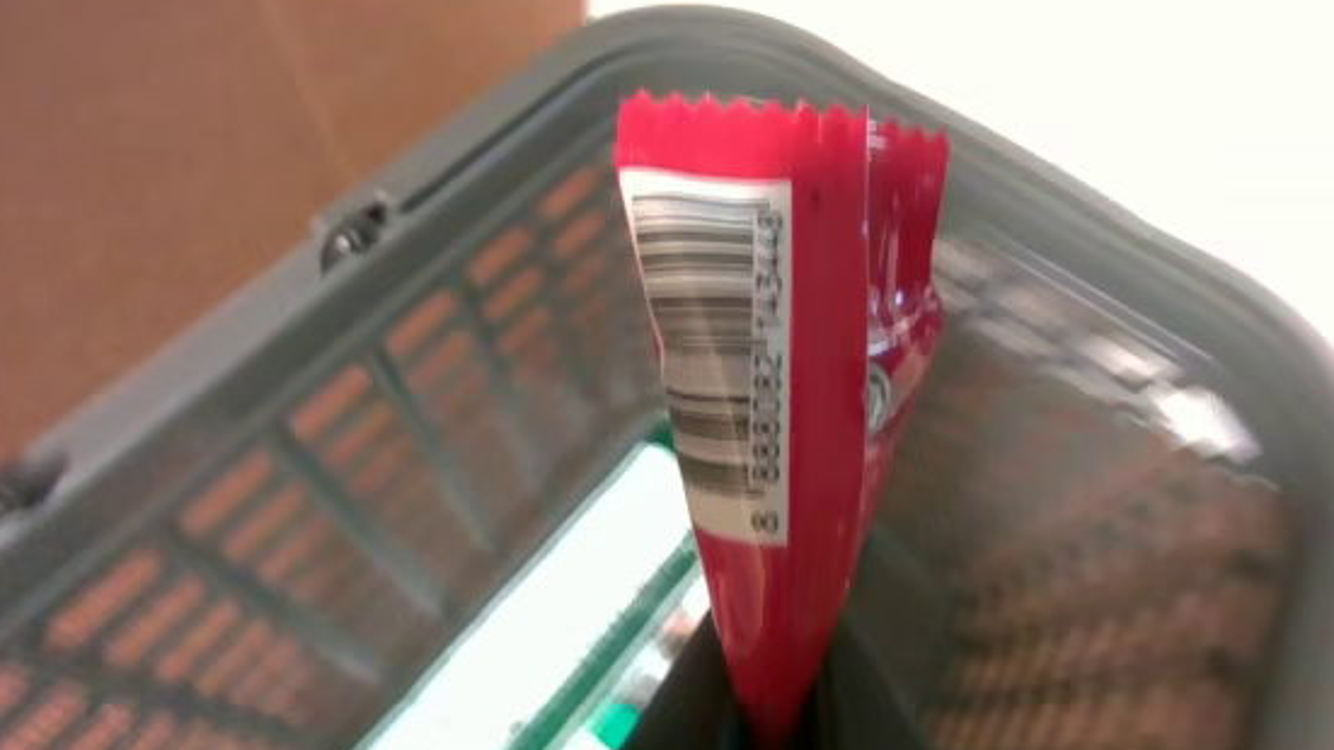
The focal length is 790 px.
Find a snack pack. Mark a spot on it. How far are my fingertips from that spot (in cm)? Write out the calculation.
Where the fingertips would meet: pixel (758, 644), depth ~ 9.5 cm
Snack pack: pixel (785, 197), depth ~ 6.5 cm
Forward = object depth - fingertip depth = 6.5 - 9.5 = -3.0 cm
Right of the fingertips ~ 0.3 cm
Down from the fingertips ~ -4.8 cm
Distance = sqrt(forward**2 + right**2 + down**2) = sqrt((-3.0)**2 + 0.3**2 + (-4.8)**2) = 5.7 cm
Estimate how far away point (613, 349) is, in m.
0.389
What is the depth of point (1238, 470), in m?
0.262
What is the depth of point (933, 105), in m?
0.283
